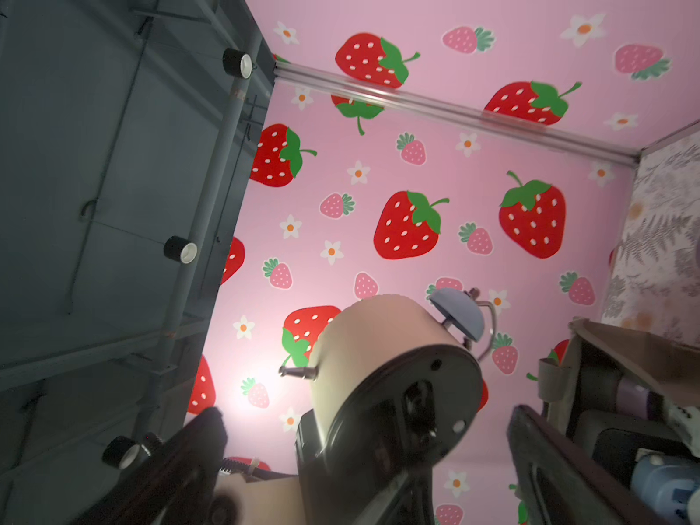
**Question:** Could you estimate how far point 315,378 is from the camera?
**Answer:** 0.180 m

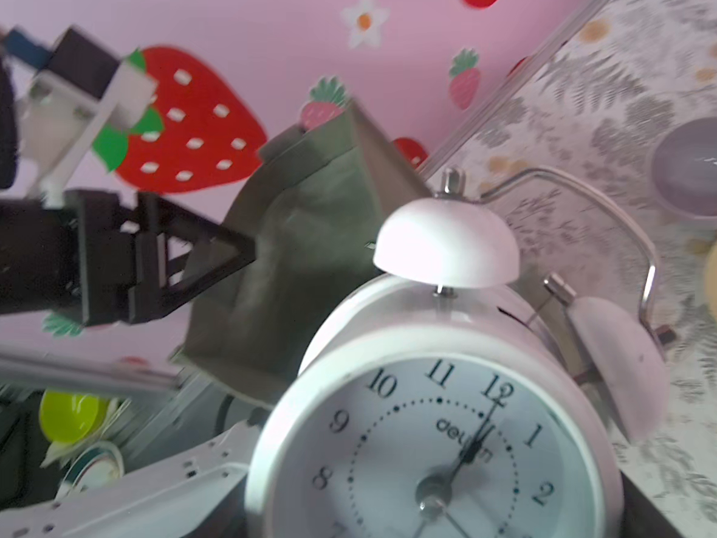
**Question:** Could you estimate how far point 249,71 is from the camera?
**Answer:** 0.510 m

